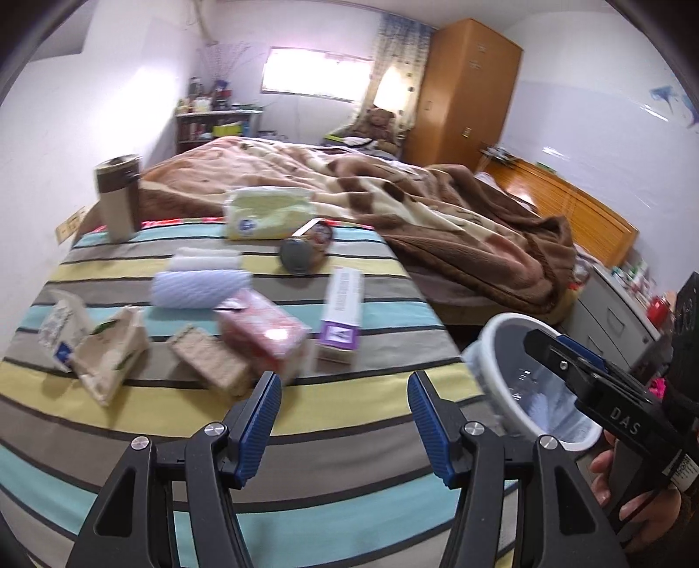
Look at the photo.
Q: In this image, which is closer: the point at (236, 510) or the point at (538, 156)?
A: The point at (236, 510) is closer to the camera.
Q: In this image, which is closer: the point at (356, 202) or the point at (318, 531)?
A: The point at (318, 531) is closer to the camera.
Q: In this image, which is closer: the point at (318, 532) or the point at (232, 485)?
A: The point at (232, 485) is closer to the camera.
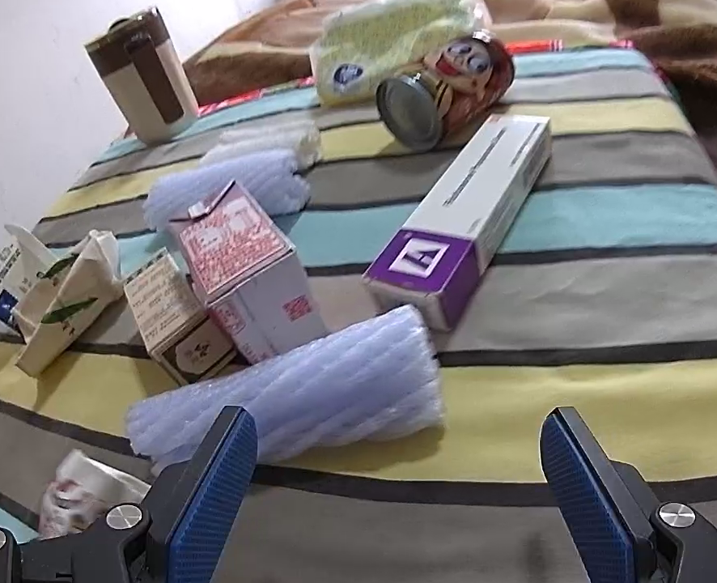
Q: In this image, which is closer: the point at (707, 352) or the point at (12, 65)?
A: The point at (707, 352) is closer to the camera.
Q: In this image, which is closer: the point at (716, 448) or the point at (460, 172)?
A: The point at (716, 448) is closer to the camera.
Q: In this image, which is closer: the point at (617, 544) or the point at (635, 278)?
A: The point at (617, 544) is closer to the camera.
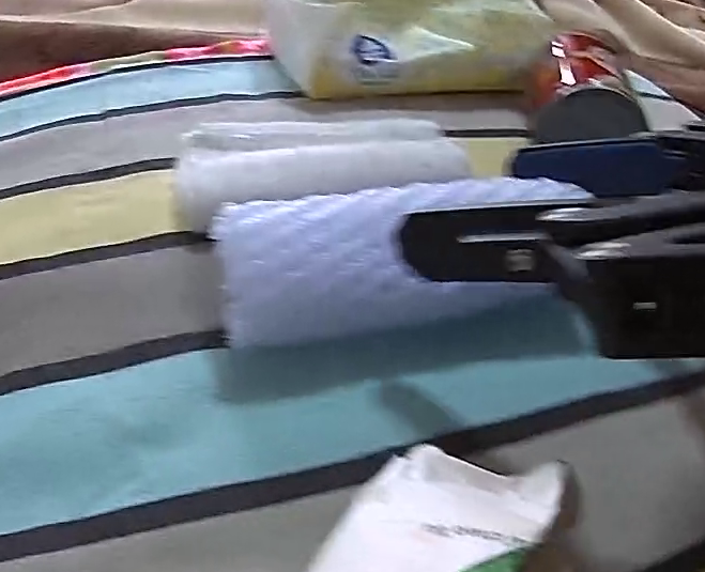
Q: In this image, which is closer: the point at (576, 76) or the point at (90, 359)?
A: The point at (90, 359) is closer to the camera.
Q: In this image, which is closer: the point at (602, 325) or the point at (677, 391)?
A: The point at (602, 325) is closer to the camera.
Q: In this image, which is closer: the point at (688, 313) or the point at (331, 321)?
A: The point at (688, 313) is closer to the camera.
